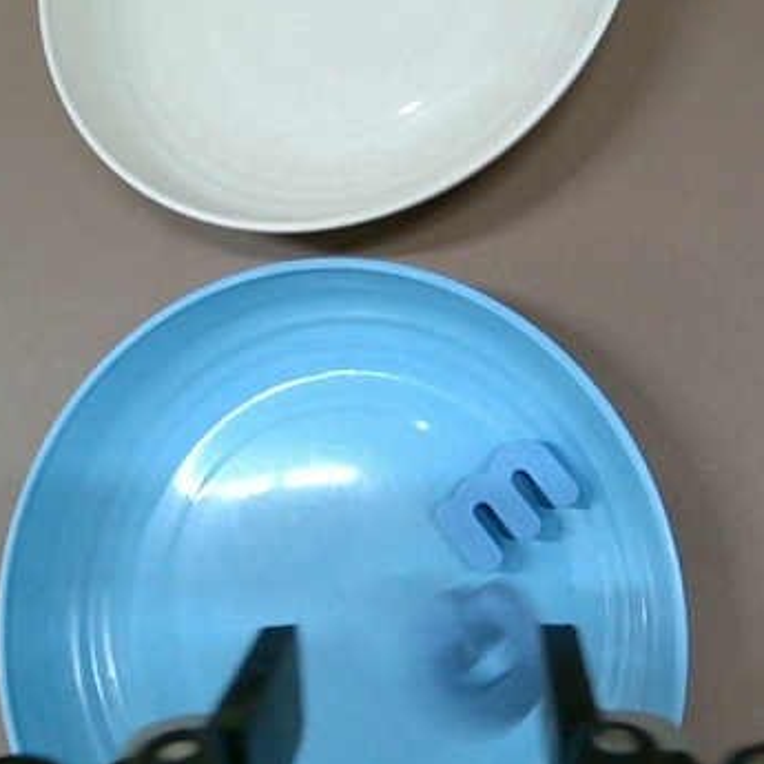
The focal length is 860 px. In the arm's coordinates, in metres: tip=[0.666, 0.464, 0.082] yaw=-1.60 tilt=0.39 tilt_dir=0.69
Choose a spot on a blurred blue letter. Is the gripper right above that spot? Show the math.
Blurred blue letter: at (481, 649)
Going straight down, the gripper lands at: (498, 618)
Offset right in the image ≈ -0.006 m
Offset up in the image ≈ -0.009 m
Image right, in the arm's axes = (cos(yaw), sin(yaw)) = (cos(-1.60), sin(-1.60)) = (-0.029, -1.000)
Image up, in the arm's axes = (-sin(yaw), cos(yaw)) = (1.000, -0.029)
Move = offset right · image right + offset up · image up = -0.006 · (-0.029, -1.000) + (-0.009) · (1.000, -0.029) = (-0.009, 0.006) m
Target = tip + move = (0.666, 0.464) + (-0.009, 0.006) = (0.657, 0.470) m
Length of the move = √((-0.009)² + 0.006²) = 0.011 m
Lined up (within 0.02 m)? 0.011 < 0.02, so yes
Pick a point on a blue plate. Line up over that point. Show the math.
Blue plate: at (204, 483)
Going straight down, the gripper lands at: (498, 618)
Offset right in the image ≈ -0.090 m
Offset up in the image ≈ 0.036 m
Image right, in the arm's axes = (cos(yaw), sin(yaw)) = (cos(-1.60), sin(-1.60)) = (-0.029, -1.000)
Image up, in the arm's axes = (-sin(yaw), cos(yaw)) = (1.000, -0.029)
Move = offset right · image right + offset up · image up = -0.090 · (-0.029, -1.000) + 0.036 · (1.000, -0.029) = (0.039, 0.089) m
Target = tip + move = (0.666, 0.464) + (0.039, 0.089) = (0.705, 0.553) m
Length of the move = √(0.039² + 0.089²) = 0.097 m
Already lined up (within 0.02 m)? 0.097 ≥ 0.02, so no
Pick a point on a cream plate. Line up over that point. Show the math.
Cream plate: at (337, 18)
Going straight down, the gripper lands at: (498, 618)
Offset right in the image ≈ -0.049 m
Offset up in the image ≈ 0.184 m
Image right, in the arm's axes = (cos(yaw), sin(yaw)) = (cos(-1.60), sin(-1.60)) = (-0.029, -1.000)
Image up, in the arm's axes = (-sin(yaw), cos(yaw)) = (1.000, -0.029)
Move = offset right · image right + offset up · image up = -0.049 · (-0.029, -1.000) + 0.184 · (1.000, -0.029) = (0.185, 0.044) m
Target = tip + move = (0.666, 0.464) + (0.185, 0.044) = (0.851, 0.508) m
Length of the move = √(0.185² + 0.044²) = 0.190 m
Already lined up (within 0.02 m)? 0.190 ≥ 0.02, so no
